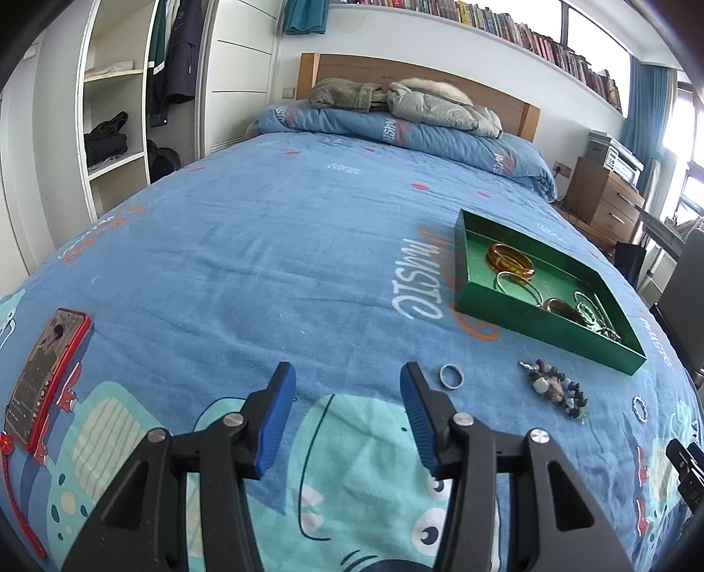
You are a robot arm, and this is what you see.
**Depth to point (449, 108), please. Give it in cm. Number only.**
96.2

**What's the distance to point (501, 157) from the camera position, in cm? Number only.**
102.0

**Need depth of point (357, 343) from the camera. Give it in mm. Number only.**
201

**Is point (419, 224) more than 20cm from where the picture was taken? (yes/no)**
Yes

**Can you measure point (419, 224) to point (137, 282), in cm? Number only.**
37.8

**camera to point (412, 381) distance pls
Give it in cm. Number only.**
10.0

